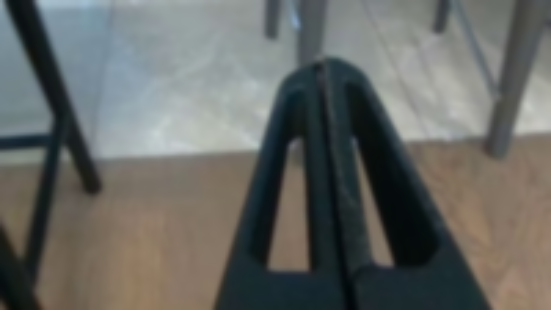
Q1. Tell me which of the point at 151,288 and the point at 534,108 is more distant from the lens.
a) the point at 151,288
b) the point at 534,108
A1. b) the point at 534,108

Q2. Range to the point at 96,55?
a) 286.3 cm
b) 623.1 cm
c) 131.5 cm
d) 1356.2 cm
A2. c) 131.5 cm

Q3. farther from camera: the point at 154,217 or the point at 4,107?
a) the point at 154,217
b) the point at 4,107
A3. b) the point at 4,107

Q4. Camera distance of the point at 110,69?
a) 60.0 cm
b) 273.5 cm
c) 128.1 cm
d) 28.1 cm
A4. c) 128.1 cm

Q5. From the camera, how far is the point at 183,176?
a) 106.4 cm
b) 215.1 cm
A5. a) 106.4 cm

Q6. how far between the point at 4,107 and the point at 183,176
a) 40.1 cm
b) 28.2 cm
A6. a) 40.1 cm

